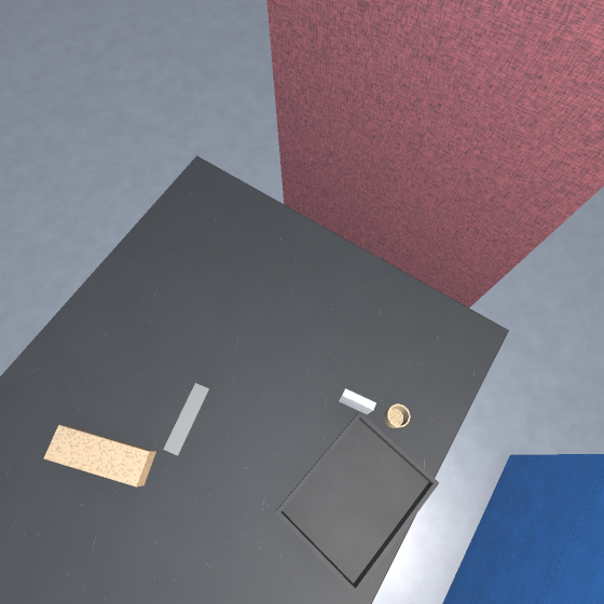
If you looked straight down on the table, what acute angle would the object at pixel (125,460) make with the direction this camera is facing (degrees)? 74°
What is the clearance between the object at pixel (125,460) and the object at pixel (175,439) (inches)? 0.4 in
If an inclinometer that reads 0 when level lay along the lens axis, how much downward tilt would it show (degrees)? 70°
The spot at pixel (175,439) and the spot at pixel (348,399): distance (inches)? 10.5 in
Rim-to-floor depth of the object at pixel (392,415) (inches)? 1.2 in
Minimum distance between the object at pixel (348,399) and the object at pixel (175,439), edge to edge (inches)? 7.9 in
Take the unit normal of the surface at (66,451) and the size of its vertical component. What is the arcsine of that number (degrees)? 90°
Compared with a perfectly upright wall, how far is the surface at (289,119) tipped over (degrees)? 0°
